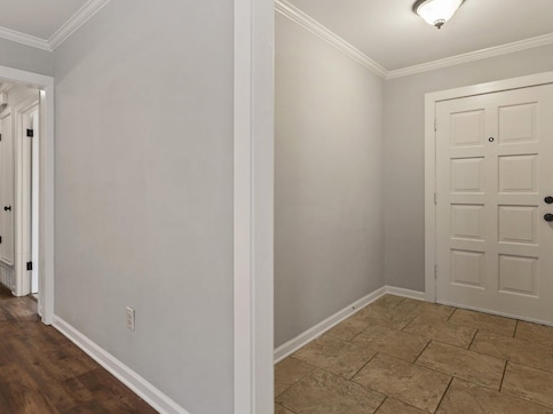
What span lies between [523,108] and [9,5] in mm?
4208

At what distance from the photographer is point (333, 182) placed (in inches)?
117

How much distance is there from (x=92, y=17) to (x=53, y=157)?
48.2 inches

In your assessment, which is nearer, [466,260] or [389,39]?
[389,39]

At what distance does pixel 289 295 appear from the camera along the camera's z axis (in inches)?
98.4

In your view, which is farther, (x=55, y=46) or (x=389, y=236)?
(x=389, y=236)

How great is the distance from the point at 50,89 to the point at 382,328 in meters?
3.50

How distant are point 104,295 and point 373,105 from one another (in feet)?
10.3

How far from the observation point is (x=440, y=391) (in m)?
2.09

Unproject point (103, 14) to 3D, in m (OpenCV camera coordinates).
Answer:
(-1.17, -1.31, 2.16)

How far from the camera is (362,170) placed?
11.3 ft

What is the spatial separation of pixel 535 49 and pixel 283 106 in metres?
2.42

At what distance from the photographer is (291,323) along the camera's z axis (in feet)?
8.30

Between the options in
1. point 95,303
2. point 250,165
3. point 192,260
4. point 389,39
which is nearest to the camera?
point 250,165

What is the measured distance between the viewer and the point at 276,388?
2093 millimetres

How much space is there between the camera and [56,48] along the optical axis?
2.71 metres

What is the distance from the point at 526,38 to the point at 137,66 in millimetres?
3240

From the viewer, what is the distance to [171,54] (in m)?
1.68

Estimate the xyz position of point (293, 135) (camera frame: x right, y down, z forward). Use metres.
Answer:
(0.12, -0.53, 2.50)

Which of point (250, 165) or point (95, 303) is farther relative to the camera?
point (95, 303)

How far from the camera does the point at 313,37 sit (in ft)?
8.85

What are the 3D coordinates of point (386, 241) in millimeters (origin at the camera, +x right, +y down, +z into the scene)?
(1227, 388, 3937)

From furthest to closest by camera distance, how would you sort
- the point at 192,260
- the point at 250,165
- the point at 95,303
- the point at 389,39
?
the point at 389,39 → the point at 95,303 → the point at 192,260 → the point at 250,165
